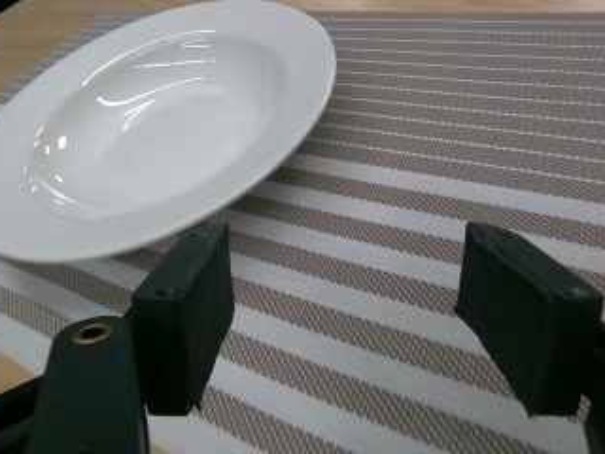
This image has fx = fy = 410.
1. I want to know how far the point at (301, 40) is from the camera. Report lengths in centimeters. Roughly is fine. Answer in a sentence.
Looking through the camera, the point at (301, 40) is about 23 cm away.
2. I want to know how far the point at (53, 203) is from the camera. Report lengths in centimeters. Roughly is fine. Answer in a sentence.
Looking through the camera, the point at (53, 203) is about 22 cm away.
3. I want to know how far the point at (547, 356) is from the camera. Report lengths in centimeters. Roughly is fine. Answer in a sentence.
Looking through the camera, the point at (547, 356) is about 7 cm away.
4. I want to know how far the point at (258, 313) is from the camera. Report lengths in centimeters. Roughly is fine. Answer in a sentence.
Looking through the camera, the point at (258, 313) is about 17 cm away.
